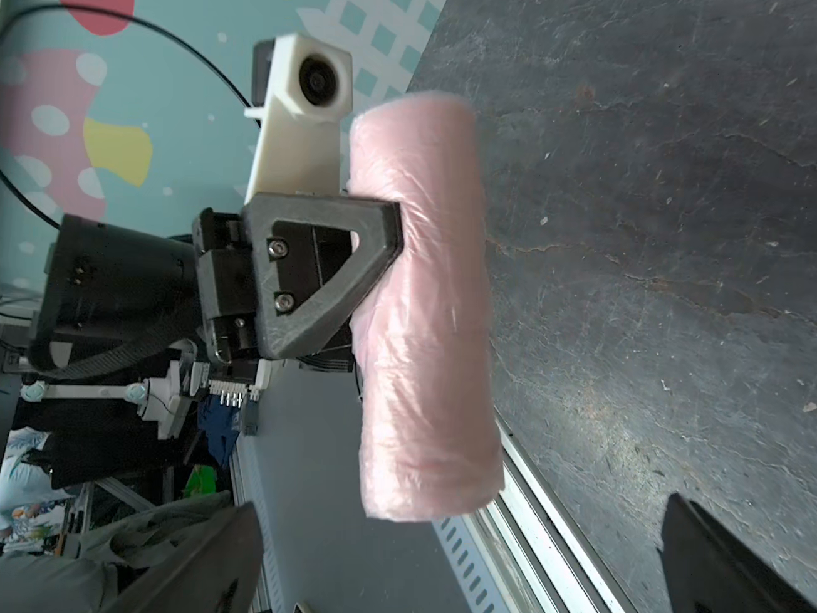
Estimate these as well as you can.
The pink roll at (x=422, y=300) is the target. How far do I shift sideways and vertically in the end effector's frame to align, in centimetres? 1.2 centimetres to the left and 2.5 centimetres up
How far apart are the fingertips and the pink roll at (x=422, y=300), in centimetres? approximately 6.9 centimetres
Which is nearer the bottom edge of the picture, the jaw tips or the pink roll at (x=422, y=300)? the jaw tips
